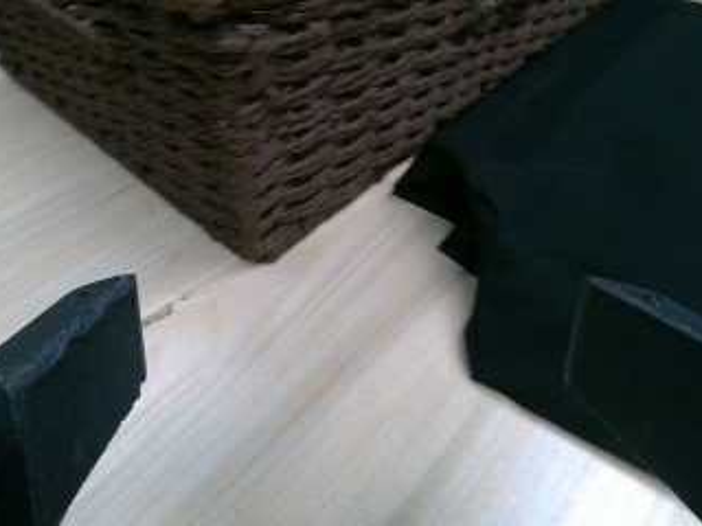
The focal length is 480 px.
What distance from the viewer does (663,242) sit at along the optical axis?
19.4 cm

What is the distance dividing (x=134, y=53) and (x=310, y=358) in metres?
0.134

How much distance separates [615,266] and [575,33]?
20.8 centimetres

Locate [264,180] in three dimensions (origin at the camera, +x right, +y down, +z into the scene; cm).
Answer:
(-3.4, -3.2, 18.2)

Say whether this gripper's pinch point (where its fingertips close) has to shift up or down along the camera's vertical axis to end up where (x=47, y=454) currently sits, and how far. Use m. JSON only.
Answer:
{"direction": "down", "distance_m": 0.018}

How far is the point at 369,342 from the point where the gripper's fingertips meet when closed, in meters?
0.085

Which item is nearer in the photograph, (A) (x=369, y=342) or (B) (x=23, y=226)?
(A) (x=369, y=342)

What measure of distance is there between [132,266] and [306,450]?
0.117 m

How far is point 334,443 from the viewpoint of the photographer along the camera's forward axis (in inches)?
6.65

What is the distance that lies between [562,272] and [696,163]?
9.7cm

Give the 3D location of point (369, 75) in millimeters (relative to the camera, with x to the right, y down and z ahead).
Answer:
(7, -76, 194)

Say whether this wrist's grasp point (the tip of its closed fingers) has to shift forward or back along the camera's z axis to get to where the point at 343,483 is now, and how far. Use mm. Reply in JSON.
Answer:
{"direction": "forward", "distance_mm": 47}

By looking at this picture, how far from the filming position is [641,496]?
0.164 metres

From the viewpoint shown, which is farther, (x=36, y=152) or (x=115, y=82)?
(x=36, y=152)

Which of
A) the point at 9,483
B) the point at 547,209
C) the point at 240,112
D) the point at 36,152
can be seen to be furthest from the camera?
the point at 36,152

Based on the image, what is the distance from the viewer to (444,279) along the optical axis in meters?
0.217

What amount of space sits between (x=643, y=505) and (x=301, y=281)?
0.480 ft

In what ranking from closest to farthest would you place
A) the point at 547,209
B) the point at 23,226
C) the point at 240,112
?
the point at 240,112 → the point at 547,209 → the point at 23,226

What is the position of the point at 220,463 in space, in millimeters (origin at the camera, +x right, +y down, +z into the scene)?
(-46, 70, 162)

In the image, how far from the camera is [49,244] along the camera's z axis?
0.719 ft

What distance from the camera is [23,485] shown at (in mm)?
57

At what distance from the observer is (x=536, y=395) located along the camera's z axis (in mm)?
179

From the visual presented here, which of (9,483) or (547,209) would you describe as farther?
(547,209)

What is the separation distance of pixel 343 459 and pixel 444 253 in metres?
0.105

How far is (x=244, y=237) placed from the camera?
20.1 cm

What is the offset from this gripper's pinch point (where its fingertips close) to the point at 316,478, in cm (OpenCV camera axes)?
(-1.2, 6.6, 4.7)

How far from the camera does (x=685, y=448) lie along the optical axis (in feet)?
0.241
